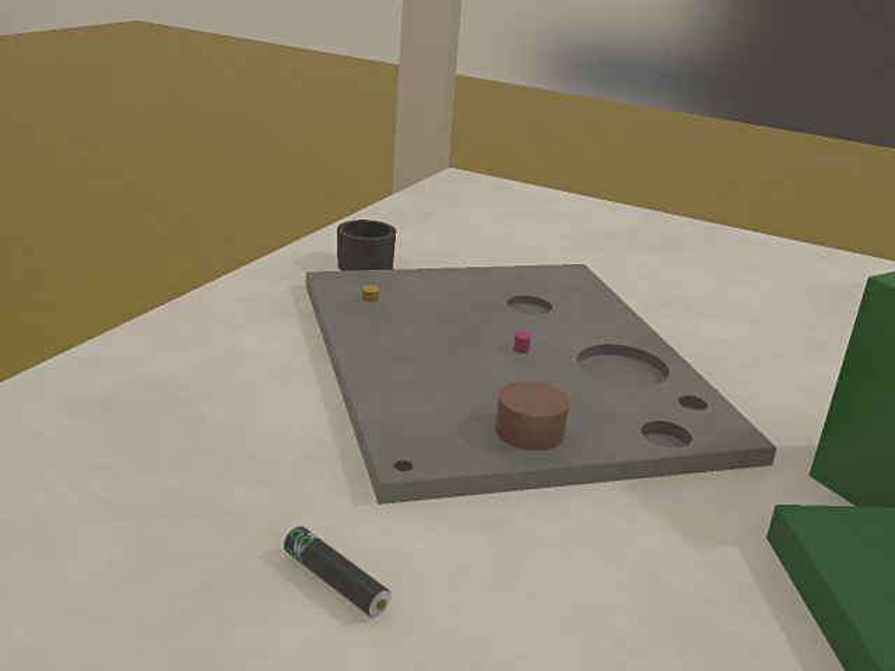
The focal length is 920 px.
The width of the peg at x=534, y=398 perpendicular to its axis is 30 mm.
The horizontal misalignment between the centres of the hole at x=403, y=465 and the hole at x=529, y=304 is 179 mm.
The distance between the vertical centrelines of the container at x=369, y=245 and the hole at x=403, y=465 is 233 mm.
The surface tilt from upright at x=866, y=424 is 0°.
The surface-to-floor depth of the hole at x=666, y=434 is 7 mm.
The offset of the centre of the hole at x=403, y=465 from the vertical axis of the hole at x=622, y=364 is 146 mm.
